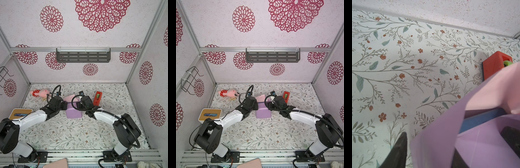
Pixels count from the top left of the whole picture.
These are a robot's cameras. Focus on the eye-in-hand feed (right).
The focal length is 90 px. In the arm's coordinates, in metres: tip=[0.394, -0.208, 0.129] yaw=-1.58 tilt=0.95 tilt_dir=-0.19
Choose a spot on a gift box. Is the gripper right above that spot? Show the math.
Gift box: at (479, 120)
Going straight down, the gripper lands at: (409, 135)
Gap right in the picture ≈ 0.071 m
Gap up in the picture ≈ 0.016 m
Picture right, in the arm's axes = (cos(yaw), sin(yaw)) = (cos(-1.58), sin(-1.58)) = (-0.009, -1.000)
Picture up, in the arm's axes = (-sin(yaw), cos(yaw)) = (1.000, -0.009)
Move = gap right · picture right + gap up · picture up = 0.071 · (-0.009, -1.000) + 0.016 · (1.000, -0.009) = (0.015, -0.071) m
Goal = tip + move = (0.394, -0.208) + (0.015, -0.071) = (0.409, -0.279) m
Length of the move = √(0.015² + (-0.071)²) = 0.073 m
Lined up (within 0.02 m)? 0.073 ≥ 0.02, so no
